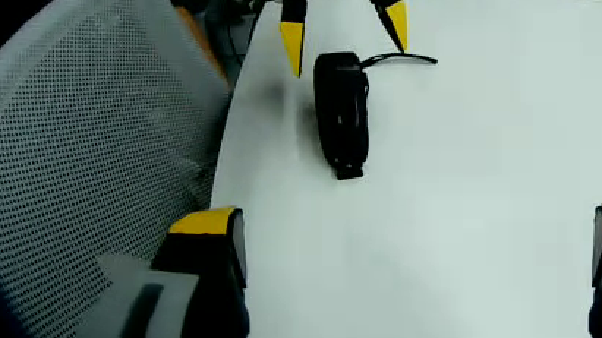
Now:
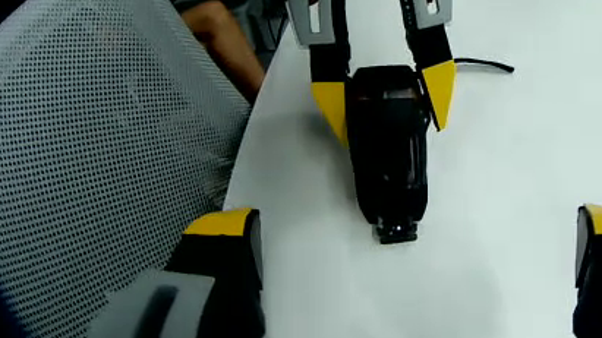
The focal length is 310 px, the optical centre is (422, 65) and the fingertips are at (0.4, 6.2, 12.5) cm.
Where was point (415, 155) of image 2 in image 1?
[358, 107]
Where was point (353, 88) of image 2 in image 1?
[317, 64]
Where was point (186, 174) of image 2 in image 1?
[172, 166]
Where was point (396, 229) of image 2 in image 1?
[348, 167]
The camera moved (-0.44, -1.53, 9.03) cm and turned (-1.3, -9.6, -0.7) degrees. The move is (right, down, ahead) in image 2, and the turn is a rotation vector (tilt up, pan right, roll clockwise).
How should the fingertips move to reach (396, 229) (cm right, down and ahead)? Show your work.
Match in image 1: (348, 167)
Lens distortion: too large to triangulate
Depth by eye: about 17.0 cm
Right of the camera: about -1.6 cm
Down from the camera: about 10.0 cm
Offset = (right, down, depth) - fingertips = (-1.6, 10.0, 17.0) - (0.4, 6.2, 12.5) = (-2.0, 3.8, 4.5) cm
Between the fingers? no
